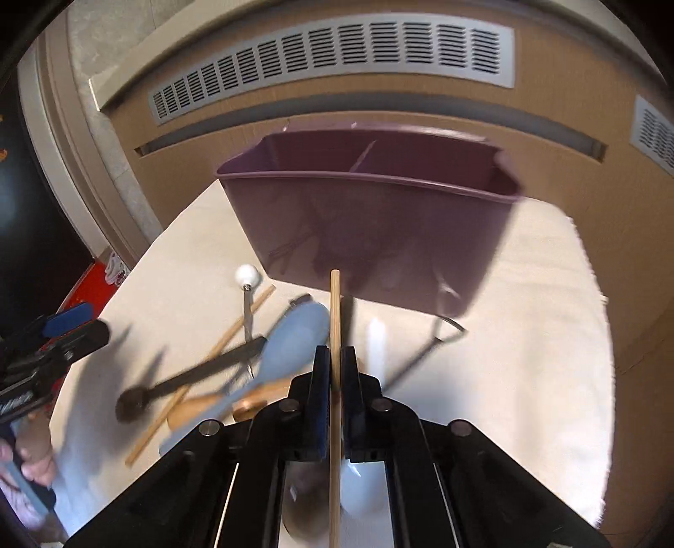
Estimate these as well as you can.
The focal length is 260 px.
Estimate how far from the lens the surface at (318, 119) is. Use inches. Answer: 11.6 in
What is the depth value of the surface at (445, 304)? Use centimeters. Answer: 16.4 cm
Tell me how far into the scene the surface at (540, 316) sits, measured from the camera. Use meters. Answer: 0.153 m
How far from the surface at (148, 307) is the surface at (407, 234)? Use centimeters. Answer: 25.9 cm
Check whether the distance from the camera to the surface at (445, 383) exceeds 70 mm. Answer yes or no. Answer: Yes
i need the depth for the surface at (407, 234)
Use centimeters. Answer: 13.0 cm
